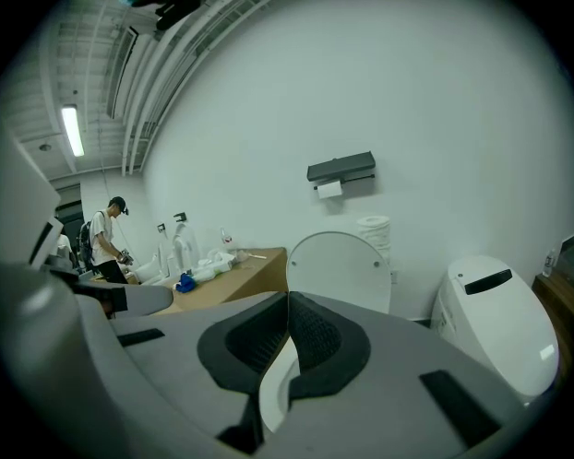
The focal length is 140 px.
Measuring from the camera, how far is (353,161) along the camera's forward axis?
1.678 feet

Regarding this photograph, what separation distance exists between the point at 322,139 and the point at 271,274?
73.6 cm

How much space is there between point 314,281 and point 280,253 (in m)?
0.373

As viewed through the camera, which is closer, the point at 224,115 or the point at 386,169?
the point at 386,169

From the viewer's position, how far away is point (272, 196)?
0.806 m

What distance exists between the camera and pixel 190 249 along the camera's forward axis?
0.956 meters

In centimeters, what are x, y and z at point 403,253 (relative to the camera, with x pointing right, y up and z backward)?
(57.4, -12.6, -56.6)

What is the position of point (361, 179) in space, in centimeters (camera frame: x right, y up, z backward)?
(33.3, 22.4, -56.0)

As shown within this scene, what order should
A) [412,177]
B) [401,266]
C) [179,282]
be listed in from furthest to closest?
[179,282] → [401,266] → [412,177]

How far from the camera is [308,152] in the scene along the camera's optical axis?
0.632 meters

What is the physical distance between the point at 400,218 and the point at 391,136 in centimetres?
36.9

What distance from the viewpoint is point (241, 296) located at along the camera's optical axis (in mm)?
550

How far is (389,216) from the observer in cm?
55.6

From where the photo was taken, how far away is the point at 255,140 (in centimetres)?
73.9

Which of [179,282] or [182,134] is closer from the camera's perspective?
[179,282]

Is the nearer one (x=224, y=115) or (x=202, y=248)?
(x=224, y=115)

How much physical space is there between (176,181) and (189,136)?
1.949 feet

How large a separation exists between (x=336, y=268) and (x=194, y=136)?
1.506 m

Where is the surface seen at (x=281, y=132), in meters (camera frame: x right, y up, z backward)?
(-0.028, 0.520, -0.653)

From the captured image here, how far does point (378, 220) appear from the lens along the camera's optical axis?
0.383 metres

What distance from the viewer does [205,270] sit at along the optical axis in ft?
2.321

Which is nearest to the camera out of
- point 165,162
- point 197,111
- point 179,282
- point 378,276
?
point 378,276

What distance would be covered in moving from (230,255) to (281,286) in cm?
36.7
